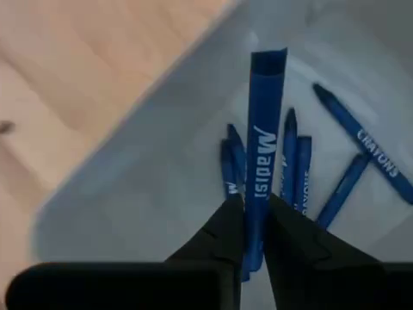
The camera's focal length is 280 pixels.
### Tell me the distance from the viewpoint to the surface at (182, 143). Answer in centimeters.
18.2 centimetres.

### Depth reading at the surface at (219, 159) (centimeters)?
17.7 centimetres.

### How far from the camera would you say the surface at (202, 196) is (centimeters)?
18.2 centimetres.

